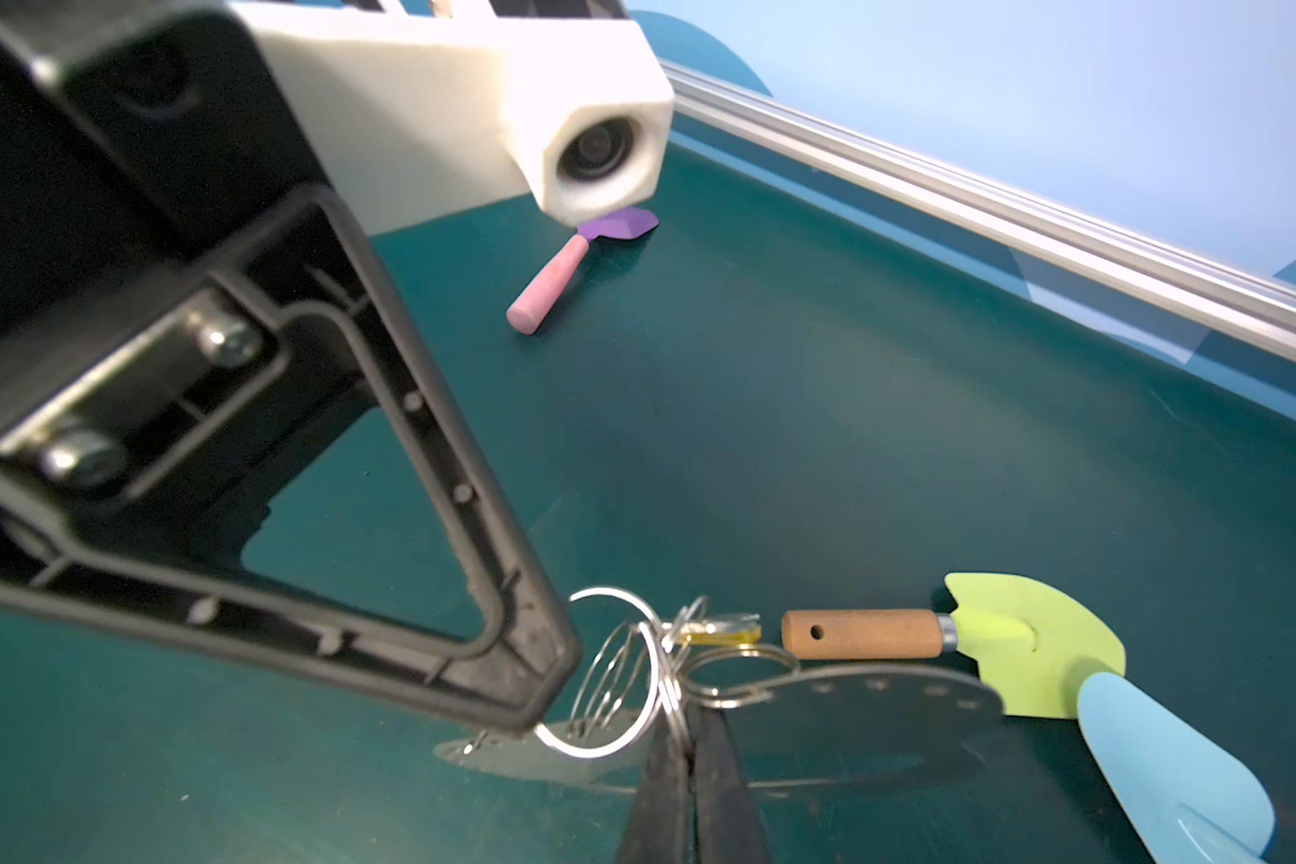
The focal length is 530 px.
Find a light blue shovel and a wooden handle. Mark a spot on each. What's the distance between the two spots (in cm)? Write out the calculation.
Light blue shovel: at (1199, 808), depth: about 24.0 cm
Wooden handle: at (822, 635), depth: about 27.2 cm
Gap in the image plane: about 17.4 cm
Depth gap = 27.2 - 24.0 = 3.2 cm
Total distance = sqrt(gap in the image plane^2 + depth gap^2) = sqrt(17.4^2 + 3.2^2) = 17.7 cm
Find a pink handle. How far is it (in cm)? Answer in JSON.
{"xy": [530, 308], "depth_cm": 42.0}
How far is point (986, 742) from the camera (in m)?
0.263
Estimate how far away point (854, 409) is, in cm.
39.3
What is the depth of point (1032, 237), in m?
0.406
